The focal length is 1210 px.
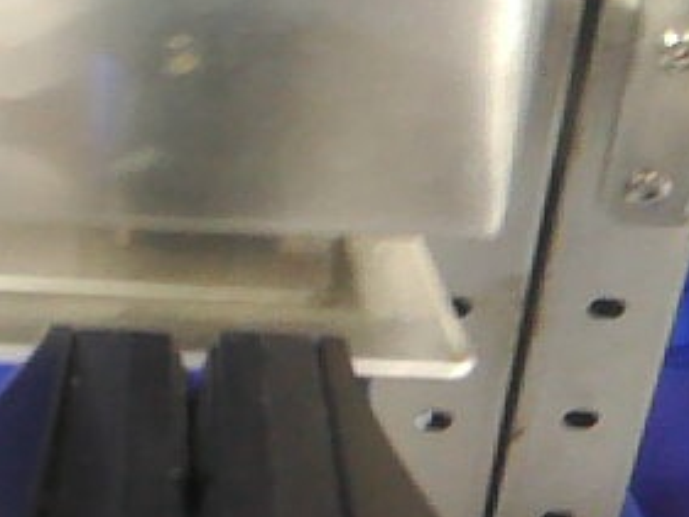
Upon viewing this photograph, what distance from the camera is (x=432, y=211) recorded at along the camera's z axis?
255 mm

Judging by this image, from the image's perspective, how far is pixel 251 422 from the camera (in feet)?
0.342

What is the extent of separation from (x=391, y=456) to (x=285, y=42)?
14.8 centimetres

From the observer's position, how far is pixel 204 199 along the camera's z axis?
247mm

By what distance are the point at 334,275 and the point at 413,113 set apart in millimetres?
56

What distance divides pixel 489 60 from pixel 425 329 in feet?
0.206

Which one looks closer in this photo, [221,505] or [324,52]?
[221,505]

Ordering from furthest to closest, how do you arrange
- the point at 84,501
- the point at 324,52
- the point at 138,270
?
1. the point at 138,270
2. the point at 324,52
3. the point at 84,501

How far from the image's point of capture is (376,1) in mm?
237

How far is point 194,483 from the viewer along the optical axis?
0.093 metres

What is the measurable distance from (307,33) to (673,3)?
0.586 feet

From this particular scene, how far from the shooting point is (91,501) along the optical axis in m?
0.087

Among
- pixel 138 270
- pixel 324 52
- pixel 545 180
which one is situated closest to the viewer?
pixel 324 52

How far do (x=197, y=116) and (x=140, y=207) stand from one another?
22mm

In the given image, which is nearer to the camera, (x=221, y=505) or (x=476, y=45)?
(x=221, y=505)

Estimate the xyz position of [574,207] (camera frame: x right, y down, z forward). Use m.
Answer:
(0.075, -0.018, 0.415)

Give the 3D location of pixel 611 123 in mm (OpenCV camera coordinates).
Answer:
(84, -43, 400)

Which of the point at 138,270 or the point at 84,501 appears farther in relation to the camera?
the point at 138,270

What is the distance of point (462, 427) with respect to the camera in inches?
17.89

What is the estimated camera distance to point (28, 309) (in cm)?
26.2

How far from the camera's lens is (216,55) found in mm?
236

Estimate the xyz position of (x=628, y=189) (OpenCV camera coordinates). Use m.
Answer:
(0.090, -0.023, 0.407)

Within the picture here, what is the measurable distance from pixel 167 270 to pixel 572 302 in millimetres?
198
